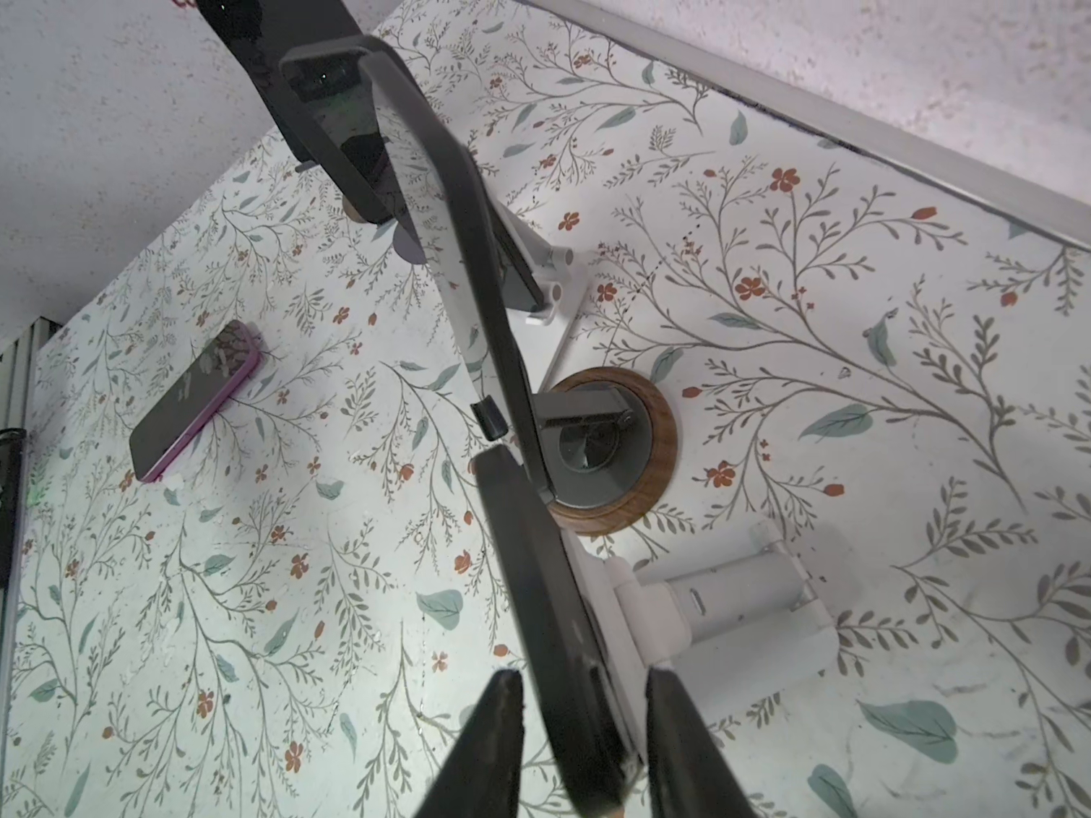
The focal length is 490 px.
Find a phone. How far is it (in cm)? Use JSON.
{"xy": [230, 356], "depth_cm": 43.5}
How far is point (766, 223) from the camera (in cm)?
29.2
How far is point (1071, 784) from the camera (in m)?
0.16
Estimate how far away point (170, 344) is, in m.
0.51
